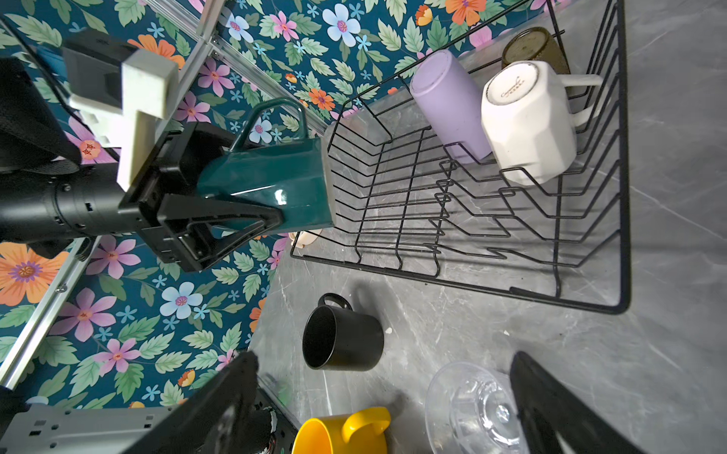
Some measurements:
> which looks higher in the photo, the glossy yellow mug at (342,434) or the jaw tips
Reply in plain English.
The jaw tips are higher in the photo.
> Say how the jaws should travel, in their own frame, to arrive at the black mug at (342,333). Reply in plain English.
In the end effector's own frame, reaching the black mug at (342,333) takes a move of 4.9 cm to the left, 20.0 cm down and 18.3 cm forward.
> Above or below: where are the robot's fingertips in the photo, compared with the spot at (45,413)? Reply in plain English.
The robot's fingertips appear above the spot at (45,413) in the photo.
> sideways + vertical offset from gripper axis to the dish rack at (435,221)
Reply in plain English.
To center the dish rack at (435,221) on the tool axis, the gripper moves 9.4 cm to the right and 10.3 cm down.
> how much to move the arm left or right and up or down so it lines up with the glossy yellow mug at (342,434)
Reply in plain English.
I'd say 4.3 cm to the left and 25.2 cm down.
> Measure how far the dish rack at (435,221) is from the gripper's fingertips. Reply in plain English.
33.8 cm away.
